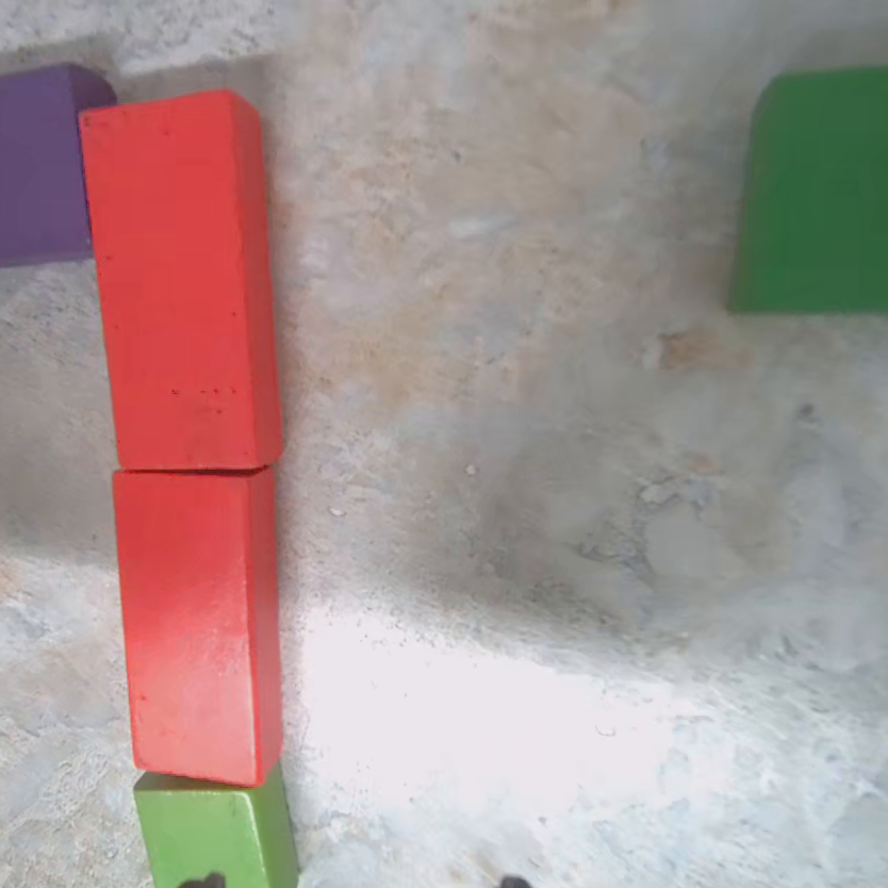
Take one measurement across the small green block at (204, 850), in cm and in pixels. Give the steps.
Real span ≈ 3.3 cm
Opposite edges: (147, 852), (296, 847)
Span in the image = √((296 - 147)² + (852 - 847)²) = 149 px
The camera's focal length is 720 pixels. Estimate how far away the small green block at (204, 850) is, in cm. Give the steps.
Distance from the camera = focal length · real span / span in the image = 720 · 3.3 / 149 = 15.9 cm
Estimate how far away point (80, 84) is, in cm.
13.1
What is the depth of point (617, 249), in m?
0.12
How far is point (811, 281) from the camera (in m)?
0.10
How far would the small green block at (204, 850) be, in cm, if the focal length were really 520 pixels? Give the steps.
Distance from the camera = focal length · real span / span in the image = 520 · 3.3 / 149 = 11.5 cm
